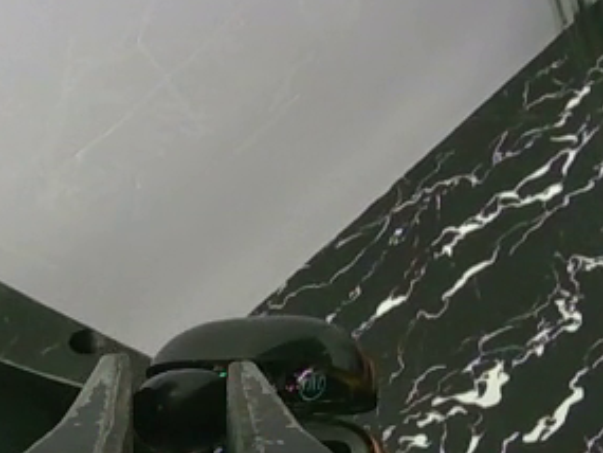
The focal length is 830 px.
> Which one's further back, the spot at (295, 369) or the spot at (468, 47)?
the spot at (468, 47)
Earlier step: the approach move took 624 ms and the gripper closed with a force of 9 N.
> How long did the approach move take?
The approach move took 624 ms.
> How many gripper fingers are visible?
Two.
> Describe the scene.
Two worn grey gripper fingers reach in from the bottom, close to a glossy black rounded object with a small round emblem. A plain, scratched pale grey surface fills the upper left. To the right is a black surface with white marble-like veins.
> i need the depth for the spot at (189, 401)
A rough figure will do.
15 cm
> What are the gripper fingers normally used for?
Grasping and holding objects.
